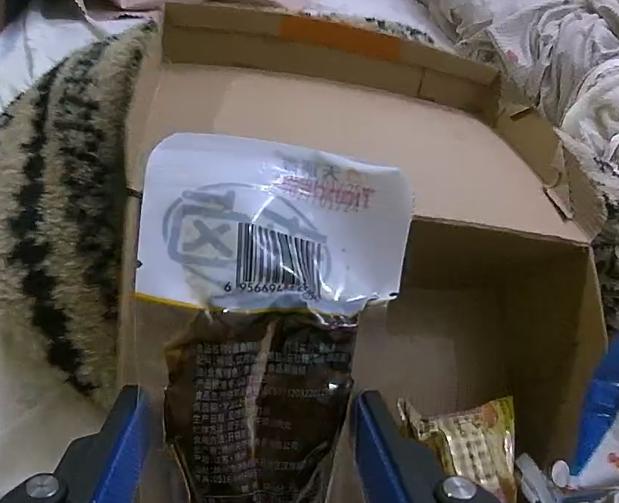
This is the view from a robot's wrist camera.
[request] Tell me the distance from the viewpoint to the spot at pixel column 43, row 369. (Unit: cm) Return JSON.
[reply] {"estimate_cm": 25.9}
[request] Point to the yellow snack packet. Return JSON.
[reply] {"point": [467, 439]}
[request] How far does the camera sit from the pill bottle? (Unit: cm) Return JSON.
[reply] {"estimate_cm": null}
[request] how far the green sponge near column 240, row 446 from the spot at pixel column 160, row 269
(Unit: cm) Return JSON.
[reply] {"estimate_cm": null}
[request] At which pixel can you see the open cardboard box, and how far away, in cm? Return JSON.
[reply] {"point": [489, 165], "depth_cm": 29.9}
